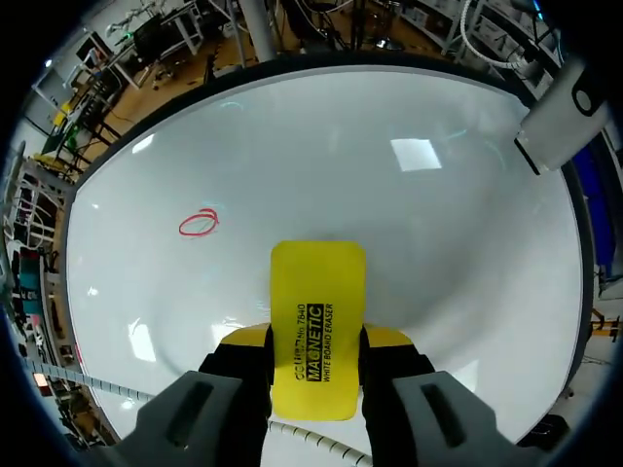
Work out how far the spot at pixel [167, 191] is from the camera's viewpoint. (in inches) 5.9 in from the camera.
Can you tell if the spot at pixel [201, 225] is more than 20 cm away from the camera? No
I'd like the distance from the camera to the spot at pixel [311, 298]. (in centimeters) About 9.2 cm from the camera.
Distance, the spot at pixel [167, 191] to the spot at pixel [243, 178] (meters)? It's about 0.081 m.
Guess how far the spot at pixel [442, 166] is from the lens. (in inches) About 5.4 in.
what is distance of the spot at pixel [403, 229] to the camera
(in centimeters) Somewhere near 12.9 cm.
